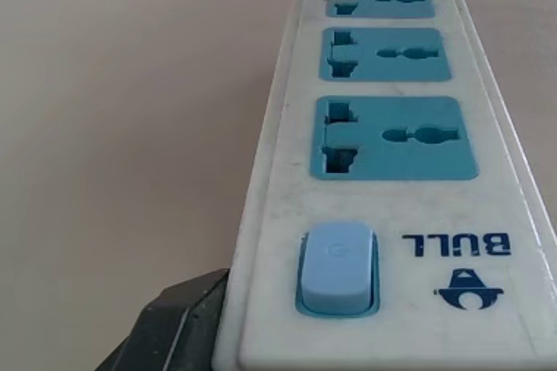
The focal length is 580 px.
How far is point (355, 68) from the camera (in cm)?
14.5
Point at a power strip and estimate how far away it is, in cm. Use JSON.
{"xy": [403, 318], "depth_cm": 8.5}
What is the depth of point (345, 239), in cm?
9.2
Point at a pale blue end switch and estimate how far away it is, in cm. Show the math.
Location: (337, 260)
Endpoints: (301, 269), (373, 269)
Size in the image = 373 - 301 = 72 px
Physical size ≈ 1.1 cm
Depth = focal length * physical size / size in the image = 580 * 1.1 / 72 = 8.9 cm
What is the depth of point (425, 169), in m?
0.11
